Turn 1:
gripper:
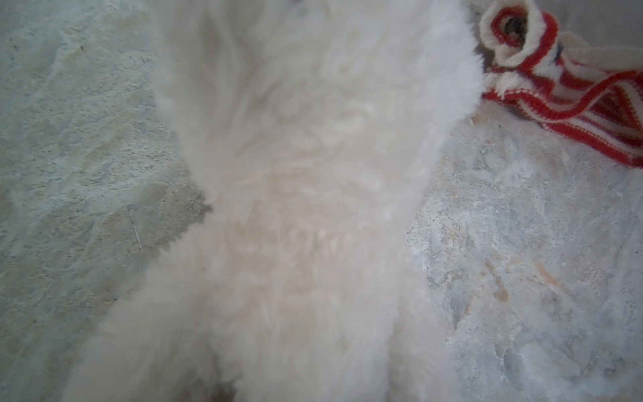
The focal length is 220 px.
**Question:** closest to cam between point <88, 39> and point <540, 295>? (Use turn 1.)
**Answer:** point <88, 39>

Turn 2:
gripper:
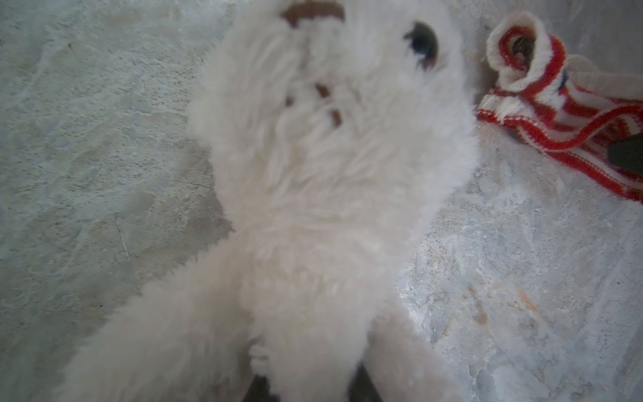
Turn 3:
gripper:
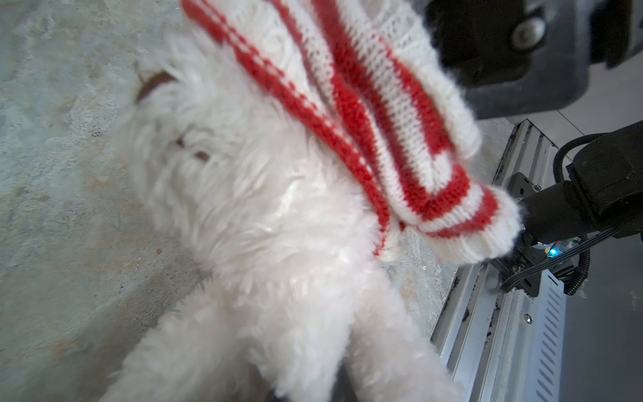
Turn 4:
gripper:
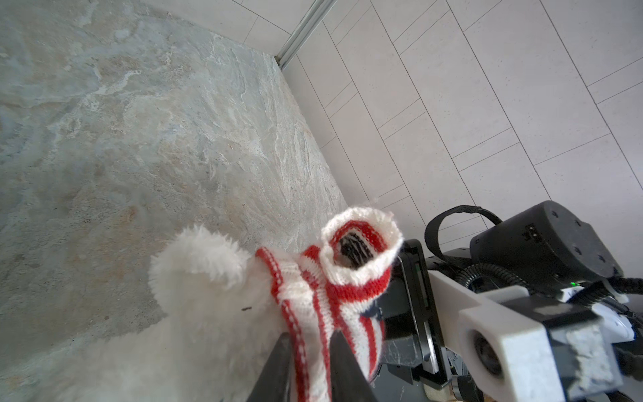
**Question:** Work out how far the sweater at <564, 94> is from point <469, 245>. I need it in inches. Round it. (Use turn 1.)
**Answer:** 5

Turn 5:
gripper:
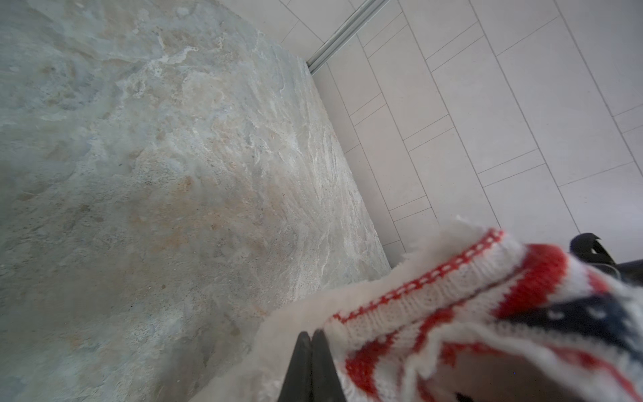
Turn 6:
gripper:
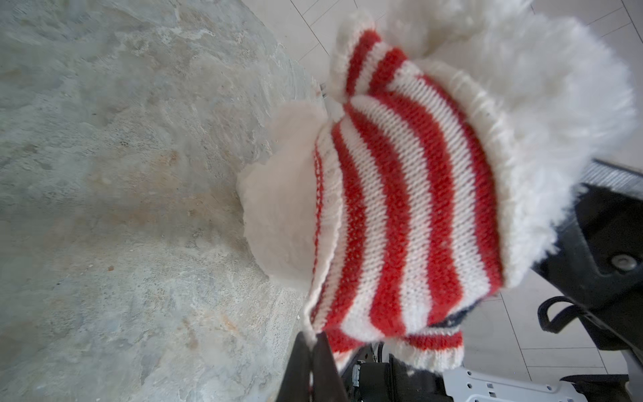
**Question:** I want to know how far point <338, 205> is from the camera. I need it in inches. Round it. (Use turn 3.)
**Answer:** 3

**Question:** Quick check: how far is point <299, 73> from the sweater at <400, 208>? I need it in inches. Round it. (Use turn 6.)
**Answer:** 28

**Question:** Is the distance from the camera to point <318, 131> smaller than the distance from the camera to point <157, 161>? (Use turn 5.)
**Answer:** No.

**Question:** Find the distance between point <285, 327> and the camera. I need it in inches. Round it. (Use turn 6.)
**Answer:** 13

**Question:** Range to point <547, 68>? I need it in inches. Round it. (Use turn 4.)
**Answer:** 19

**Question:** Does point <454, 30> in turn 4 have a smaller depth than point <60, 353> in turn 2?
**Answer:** No.

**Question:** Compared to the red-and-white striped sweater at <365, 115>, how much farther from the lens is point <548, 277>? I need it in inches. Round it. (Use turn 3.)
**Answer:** 9

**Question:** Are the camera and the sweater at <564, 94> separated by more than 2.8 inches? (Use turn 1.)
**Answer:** Yes.

